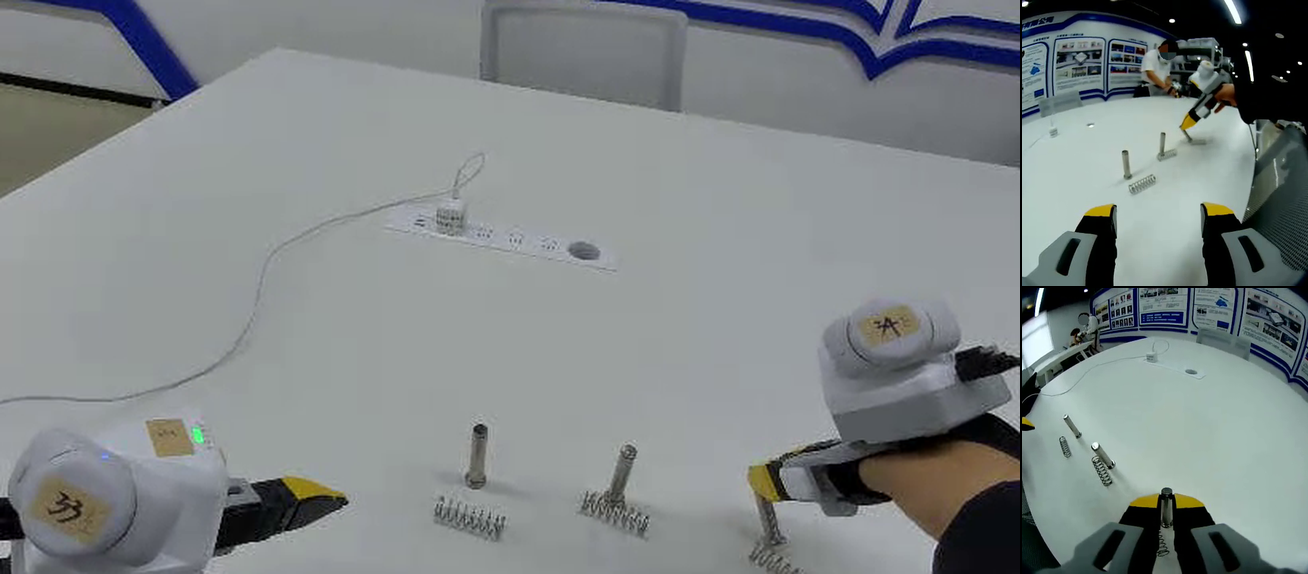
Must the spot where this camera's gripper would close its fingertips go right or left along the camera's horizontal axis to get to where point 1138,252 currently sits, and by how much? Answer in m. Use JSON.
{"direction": "left", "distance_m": 0.025}

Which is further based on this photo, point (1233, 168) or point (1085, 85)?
point (1085, 85)

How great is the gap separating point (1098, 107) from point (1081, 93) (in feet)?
4.62

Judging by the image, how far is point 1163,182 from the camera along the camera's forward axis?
0.23 meters

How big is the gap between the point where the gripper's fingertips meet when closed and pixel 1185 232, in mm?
78

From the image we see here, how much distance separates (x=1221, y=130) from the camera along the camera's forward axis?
53.9cm

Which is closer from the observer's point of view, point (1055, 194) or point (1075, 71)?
point (1055, 194)

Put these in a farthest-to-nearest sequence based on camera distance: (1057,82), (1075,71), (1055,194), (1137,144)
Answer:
1. (1075,71)
2. (1057,82)
3. (1137,144)
4. (1055,194)

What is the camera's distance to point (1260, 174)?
0.988 ft

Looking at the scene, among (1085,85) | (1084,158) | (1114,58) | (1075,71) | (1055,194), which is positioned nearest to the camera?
(1055,194)

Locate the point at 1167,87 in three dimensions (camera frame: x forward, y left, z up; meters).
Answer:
(1.398, -0.032, 0.660)

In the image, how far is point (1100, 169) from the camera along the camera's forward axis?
0.802 ft

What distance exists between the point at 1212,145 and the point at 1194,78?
217 millimetres

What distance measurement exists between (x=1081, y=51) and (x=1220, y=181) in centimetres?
242.8

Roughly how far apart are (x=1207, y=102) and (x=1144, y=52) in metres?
2.80

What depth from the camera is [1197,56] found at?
2.48 m

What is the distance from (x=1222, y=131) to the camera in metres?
0.53

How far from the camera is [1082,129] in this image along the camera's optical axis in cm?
42.6

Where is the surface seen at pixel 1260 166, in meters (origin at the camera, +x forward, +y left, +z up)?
(0.305, -0.296, -0.067)

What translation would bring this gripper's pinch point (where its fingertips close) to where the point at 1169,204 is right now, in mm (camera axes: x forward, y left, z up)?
(74, -13, -38)

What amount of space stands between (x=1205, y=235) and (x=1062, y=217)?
204mm

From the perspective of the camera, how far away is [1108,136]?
38.7cm

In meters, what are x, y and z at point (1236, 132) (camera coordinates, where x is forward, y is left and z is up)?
(0.536, -0.341, 0.048)

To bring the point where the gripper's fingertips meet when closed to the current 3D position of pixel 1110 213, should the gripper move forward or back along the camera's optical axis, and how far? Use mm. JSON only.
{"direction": "back", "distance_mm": 31}

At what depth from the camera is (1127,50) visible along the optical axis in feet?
6.44

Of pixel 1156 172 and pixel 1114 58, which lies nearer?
pixel 1156 172

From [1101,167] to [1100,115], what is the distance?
1.496 feet
